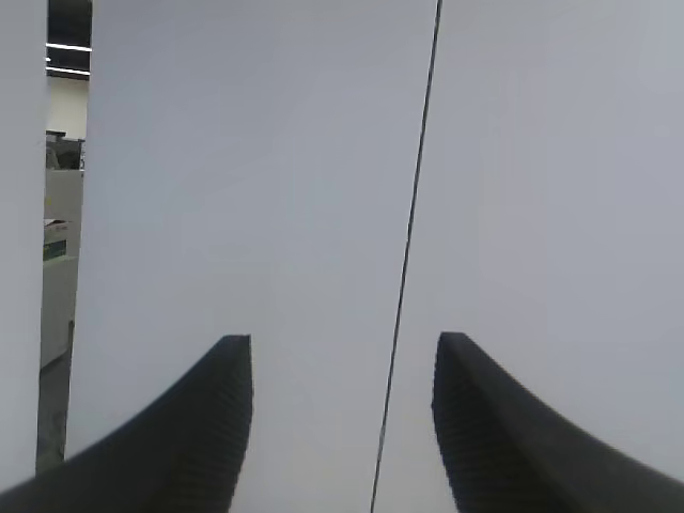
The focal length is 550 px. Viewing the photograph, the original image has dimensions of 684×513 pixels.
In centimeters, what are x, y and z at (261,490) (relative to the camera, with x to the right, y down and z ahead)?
(-9.5, 26.9, 60.4)

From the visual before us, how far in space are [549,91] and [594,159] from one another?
7.3 cm

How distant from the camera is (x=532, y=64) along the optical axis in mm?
483

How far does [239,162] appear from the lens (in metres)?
0.522

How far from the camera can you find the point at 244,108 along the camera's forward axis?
51.1 centimetres

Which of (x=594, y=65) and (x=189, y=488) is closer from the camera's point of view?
(x=189, y=488)

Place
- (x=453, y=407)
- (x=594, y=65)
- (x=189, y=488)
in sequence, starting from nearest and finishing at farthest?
(x=189, y=488) < (x=453, y=407) < (x=594, y=65)

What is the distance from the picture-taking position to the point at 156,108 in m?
0.516

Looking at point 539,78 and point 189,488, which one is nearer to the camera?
point 189,488

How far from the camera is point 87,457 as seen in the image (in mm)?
73

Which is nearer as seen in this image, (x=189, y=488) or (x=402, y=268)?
(x=189, y=488)

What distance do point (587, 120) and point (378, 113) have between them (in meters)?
0.183

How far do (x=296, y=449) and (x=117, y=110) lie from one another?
385mm

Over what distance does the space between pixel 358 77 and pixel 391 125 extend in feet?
0.171

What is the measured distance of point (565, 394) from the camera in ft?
1.781

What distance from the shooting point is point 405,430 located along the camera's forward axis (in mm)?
571

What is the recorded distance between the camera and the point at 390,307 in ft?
1.782

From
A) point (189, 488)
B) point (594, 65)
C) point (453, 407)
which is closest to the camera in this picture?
point (189, 488)

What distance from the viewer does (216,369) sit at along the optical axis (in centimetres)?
10.1

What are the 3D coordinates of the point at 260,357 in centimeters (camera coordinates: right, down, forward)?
(-9.1, 11.8, 56.6)

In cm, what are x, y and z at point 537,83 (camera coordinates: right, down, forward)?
(16.5, -13.9, 48.6)

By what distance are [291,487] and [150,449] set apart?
22.65 inches

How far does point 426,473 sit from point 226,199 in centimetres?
35.0
